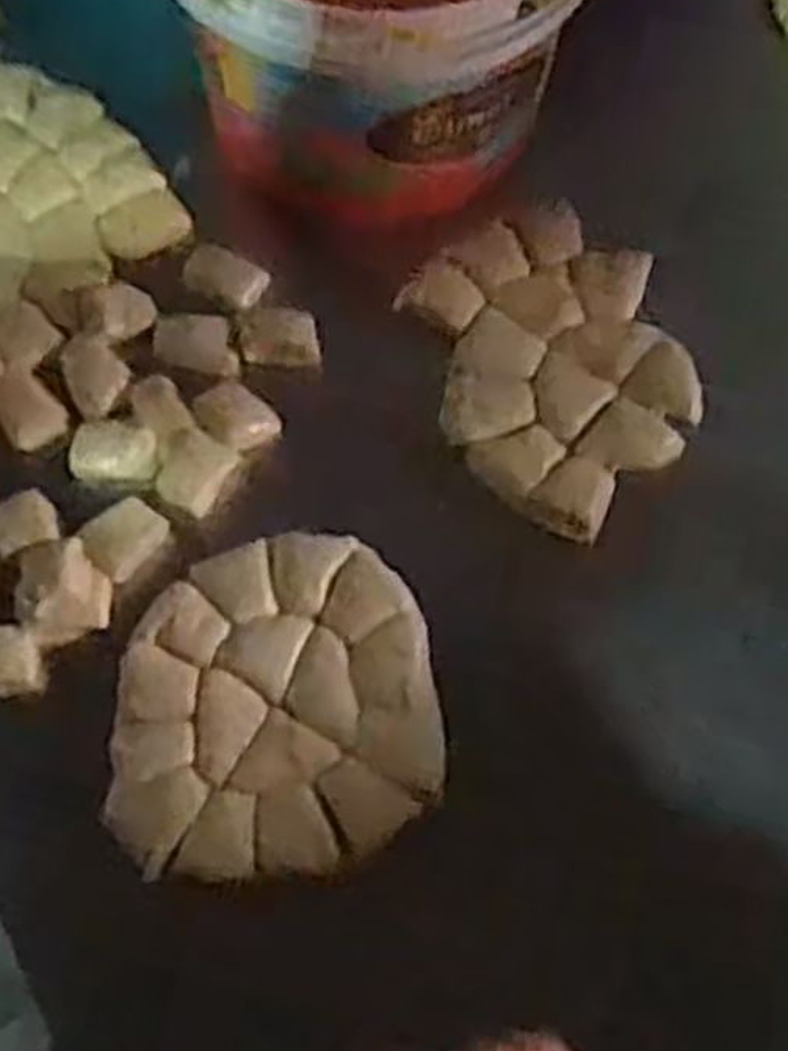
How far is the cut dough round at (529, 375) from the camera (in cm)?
65.9
